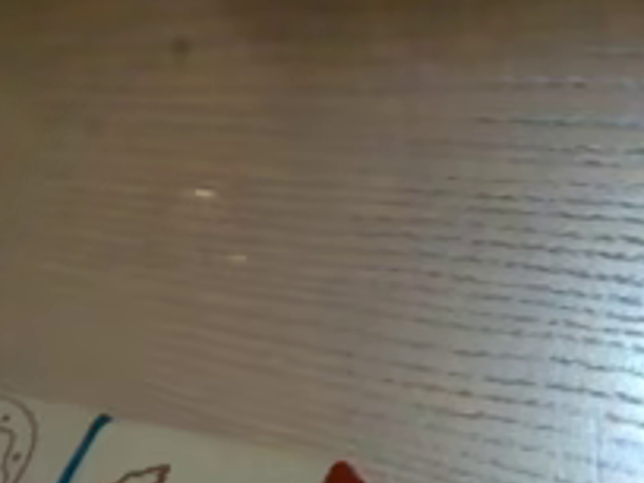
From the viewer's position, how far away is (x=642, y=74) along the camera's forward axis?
178 mm

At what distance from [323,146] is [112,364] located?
0.10 m

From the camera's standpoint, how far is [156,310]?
0.27 metres

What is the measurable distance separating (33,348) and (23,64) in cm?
8.7

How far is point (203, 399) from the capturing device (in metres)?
0.27

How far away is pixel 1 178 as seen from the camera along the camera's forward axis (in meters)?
0.29

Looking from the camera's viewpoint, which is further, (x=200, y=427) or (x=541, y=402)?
(x=200, y=427)

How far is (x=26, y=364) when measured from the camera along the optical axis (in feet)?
1.03

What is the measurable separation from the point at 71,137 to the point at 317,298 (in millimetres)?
82

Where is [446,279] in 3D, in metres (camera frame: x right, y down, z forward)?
(0.026, 0.008, 0.215)

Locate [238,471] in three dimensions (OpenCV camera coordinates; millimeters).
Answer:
(-9, 24, 107)

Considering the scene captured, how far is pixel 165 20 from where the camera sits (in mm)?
238

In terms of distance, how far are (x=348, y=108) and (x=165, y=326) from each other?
0.09 m

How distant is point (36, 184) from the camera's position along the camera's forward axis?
0.930 feet

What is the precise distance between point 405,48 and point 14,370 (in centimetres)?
17.7

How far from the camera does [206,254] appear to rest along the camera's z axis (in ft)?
0.83

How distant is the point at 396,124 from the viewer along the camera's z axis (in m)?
0.21

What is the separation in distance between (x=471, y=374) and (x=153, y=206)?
9.3cm

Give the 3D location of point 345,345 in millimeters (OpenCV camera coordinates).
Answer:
(6, 24, 236)
